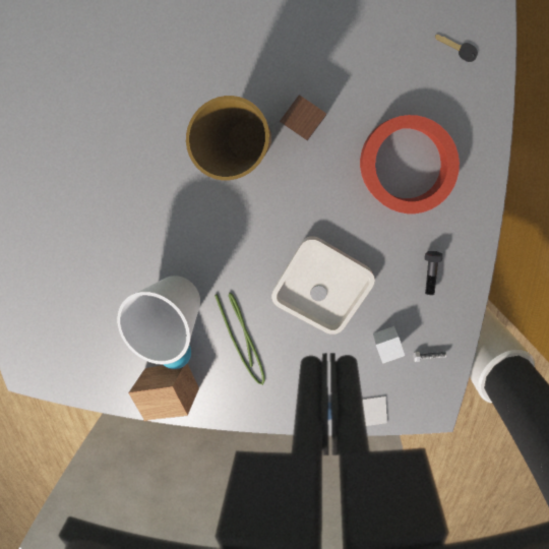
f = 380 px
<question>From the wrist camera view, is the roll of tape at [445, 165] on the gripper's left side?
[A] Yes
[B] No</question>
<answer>B</answer>
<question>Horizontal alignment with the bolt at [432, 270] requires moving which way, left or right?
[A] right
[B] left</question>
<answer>A</answer>
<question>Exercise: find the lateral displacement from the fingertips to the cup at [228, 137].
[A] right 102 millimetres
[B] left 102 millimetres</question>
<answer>B</answer>
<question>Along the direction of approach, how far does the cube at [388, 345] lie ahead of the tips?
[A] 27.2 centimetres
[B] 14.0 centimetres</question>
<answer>A</answer>
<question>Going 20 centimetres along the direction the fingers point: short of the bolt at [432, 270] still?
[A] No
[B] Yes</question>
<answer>B</answer>
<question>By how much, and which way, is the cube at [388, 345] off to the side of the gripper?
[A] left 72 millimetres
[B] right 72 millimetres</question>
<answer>B</answer>
